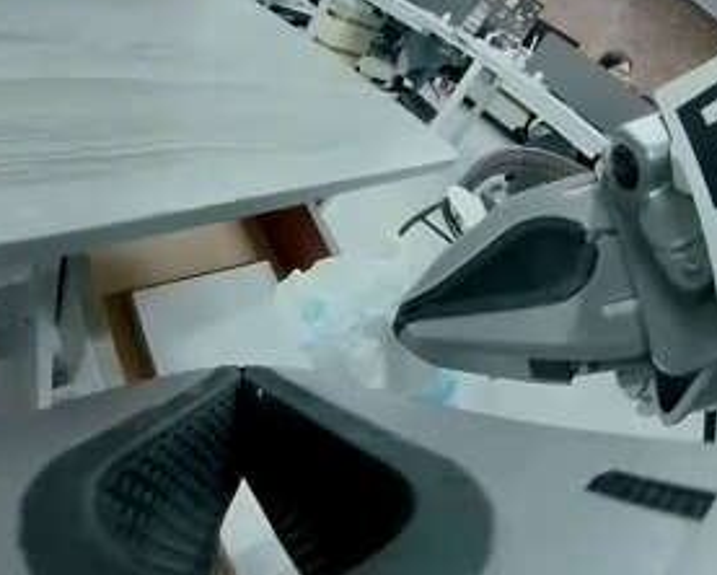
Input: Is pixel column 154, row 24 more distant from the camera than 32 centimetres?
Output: No
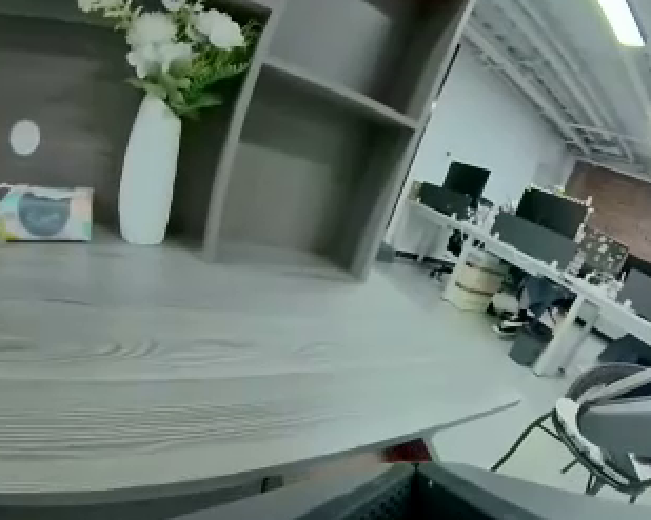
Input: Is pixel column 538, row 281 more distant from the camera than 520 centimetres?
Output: No
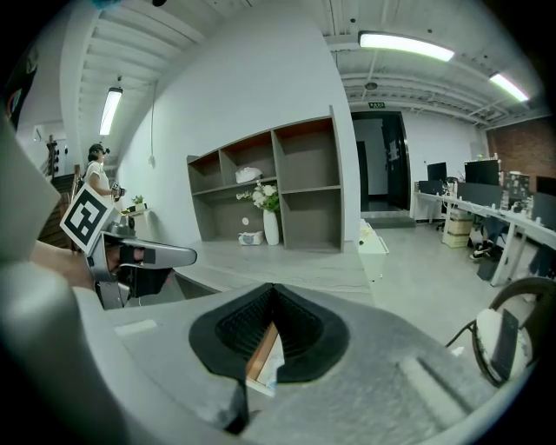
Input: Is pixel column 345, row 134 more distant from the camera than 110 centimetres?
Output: No
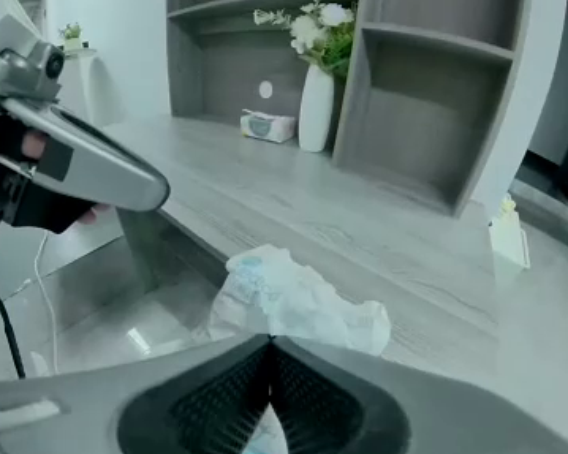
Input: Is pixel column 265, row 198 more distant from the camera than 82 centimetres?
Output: No
